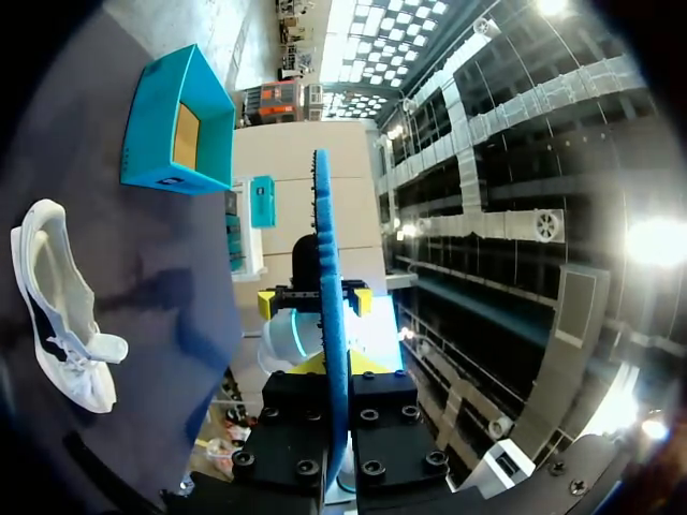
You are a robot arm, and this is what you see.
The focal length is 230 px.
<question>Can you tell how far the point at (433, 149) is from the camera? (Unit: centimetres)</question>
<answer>473.1 centimetres</answer>
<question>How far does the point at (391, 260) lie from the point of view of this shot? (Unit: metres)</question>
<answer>7.128 metres</answer>
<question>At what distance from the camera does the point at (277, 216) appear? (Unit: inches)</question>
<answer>87.9 inches</answer>
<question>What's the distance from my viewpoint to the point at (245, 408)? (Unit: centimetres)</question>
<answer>216.9 centimetres</answer>
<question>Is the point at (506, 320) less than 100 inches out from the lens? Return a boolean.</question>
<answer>false</answer>
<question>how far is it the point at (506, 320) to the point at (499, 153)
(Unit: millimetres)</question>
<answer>3088 millimetres</answer>
